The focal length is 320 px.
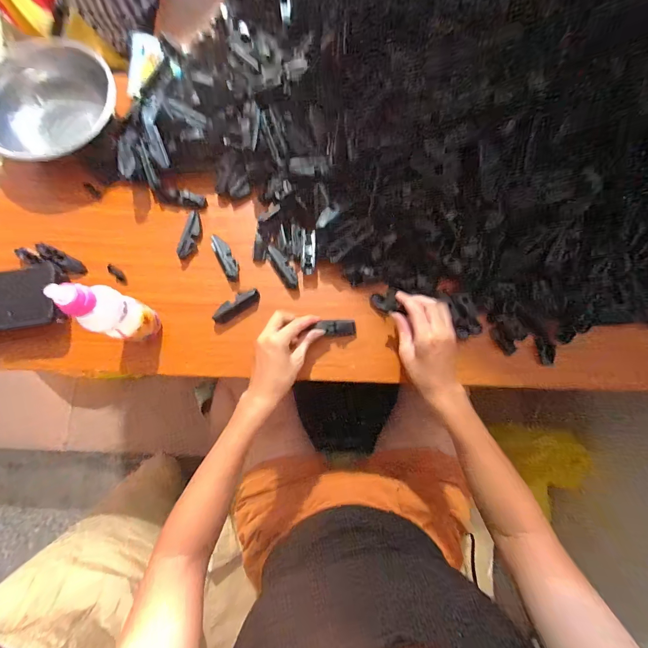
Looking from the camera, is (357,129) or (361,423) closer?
(357,129)

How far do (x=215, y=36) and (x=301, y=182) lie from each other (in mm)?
353

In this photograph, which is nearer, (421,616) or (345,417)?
(421,616)

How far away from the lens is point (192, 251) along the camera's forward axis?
48.0 cm

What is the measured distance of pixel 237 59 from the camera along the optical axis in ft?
1.55

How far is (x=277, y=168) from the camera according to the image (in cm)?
44.7

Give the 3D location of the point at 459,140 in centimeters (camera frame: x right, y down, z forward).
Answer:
(16.9, -22.8, 39.9)

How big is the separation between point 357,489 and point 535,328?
36.3 centimetres

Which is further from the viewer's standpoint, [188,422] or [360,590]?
[188,422]

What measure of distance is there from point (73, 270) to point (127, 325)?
0.17 meters

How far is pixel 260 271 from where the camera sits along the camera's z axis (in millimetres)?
498

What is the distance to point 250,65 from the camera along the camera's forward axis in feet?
1.50

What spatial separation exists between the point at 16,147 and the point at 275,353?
1.742 ft

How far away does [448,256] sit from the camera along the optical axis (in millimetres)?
439

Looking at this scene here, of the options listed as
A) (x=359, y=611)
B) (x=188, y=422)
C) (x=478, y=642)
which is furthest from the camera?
(x=188, y=422)

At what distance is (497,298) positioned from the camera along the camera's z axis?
440 mm

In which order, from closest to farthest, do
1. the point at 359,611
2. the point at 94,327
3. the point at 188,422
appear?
1. the point at 94,327
2. the point at 359,611
3. the point at 188,422

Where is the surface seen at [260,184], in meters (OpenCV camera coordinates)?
(-0.097, -0.212, 0.487)

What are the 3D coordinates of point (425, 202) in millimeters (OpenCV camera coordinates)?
(136, -162, 429)

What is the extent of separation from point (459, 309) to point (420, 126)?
9.58 inches

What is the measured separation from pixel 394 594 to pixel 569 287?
493mm

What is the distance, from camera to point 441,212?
0.43 m

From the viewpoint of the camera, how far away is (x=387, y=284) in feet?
1.50
